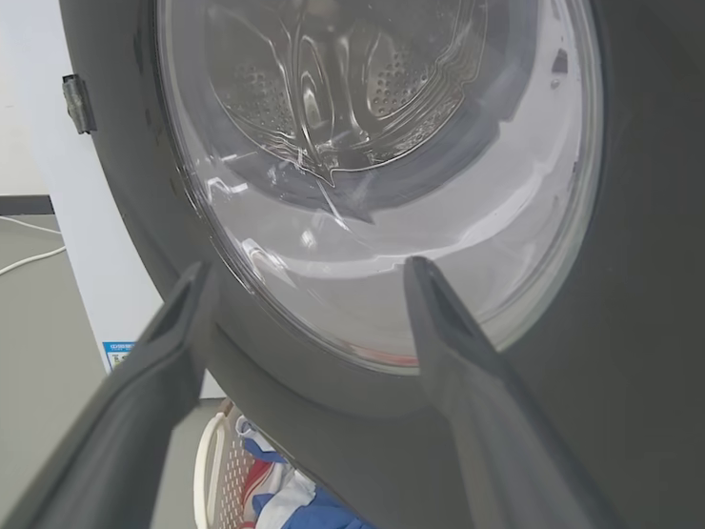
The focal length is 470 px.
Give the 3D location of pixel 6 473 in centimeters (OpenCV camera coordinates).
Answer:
(-43.8, 26.5, 57.1)

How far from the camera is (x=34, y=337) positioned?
760 millimetres

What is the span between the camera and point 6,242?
3.217ft

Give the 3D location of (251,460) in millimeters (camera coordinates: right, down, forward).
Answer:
(-118, 225, 541)

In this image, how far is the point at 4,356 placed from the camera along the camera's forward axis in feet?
2.384

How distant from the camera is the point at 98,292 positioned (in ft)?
1.695

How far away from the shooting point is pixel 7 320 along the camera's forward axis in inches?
31.13

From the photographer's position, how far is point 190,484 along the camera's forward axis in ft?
1.872

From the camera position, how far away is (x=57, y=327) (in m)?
0.785

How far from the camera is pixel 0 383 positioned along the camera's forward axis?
0.681 meters

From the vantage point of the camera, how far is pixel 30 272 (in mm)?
902
